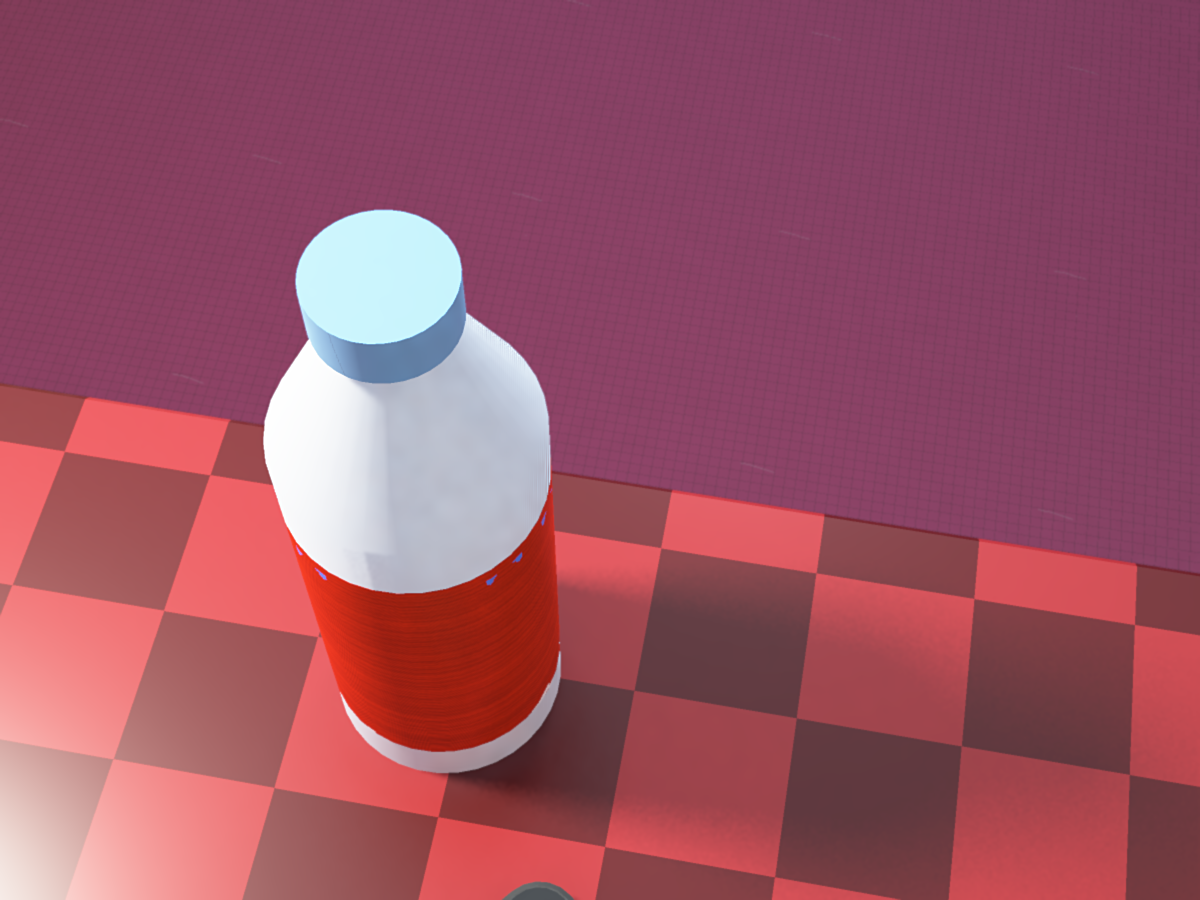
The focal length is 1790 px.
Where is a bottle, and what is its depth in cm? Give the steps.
Position in the image: (418, 499)
Endpoints: (288, 531), (549, 450)
Size in pixels = √((549 − 288)² + (531 − 450)²) = 273 px
Actual size ≈ 5.6 cm
Distance from the camera = focal length × actual size ÷ size in pixels = 1790 × 5.6 ÷ 273 = 36.7 cm
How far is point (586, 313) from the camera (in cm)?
162.4
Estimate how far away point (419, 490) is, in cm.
34.7
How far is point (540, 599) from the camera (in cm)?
40.9
